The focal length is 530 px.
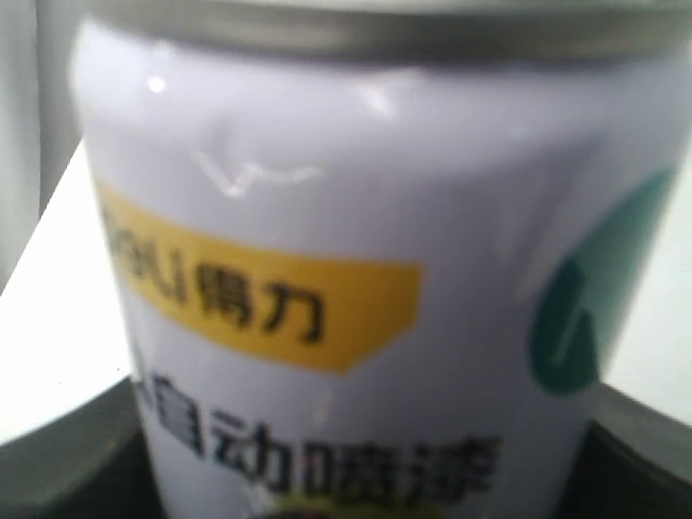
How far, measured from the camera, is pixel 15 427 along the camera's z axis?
400 millimetres

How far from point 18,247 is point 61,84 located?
22.3 centimetres

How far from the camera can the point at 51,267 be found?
0.435 m

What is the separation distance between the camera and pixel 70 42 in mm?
657

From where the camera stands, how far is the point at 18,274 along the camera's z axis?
18.79 inches

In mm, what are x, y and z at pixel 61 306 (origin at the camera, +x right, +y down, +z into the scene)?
(-213, 53, 404)

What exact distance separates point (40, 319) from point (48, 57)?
37.8 centimetres

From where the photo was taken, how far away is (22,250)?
720 mm

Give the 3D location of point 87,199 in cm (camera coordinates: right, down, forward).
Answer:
(-20.4, -2.9, 42.5)

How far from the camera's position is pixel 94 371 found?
347mm

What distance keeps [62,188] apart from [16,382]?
162 mm

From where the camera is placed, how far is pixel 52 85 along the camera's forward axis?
66.2cm

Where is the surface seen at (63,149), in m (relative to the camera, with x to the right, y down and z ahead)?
(-0.367, -0.112, 0.702)

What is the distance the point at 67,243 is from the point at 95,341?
0.109 m

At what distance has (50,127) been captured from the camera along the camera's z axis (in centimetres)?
68.0

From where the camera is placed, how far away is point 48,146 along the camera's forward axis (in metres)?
0.688
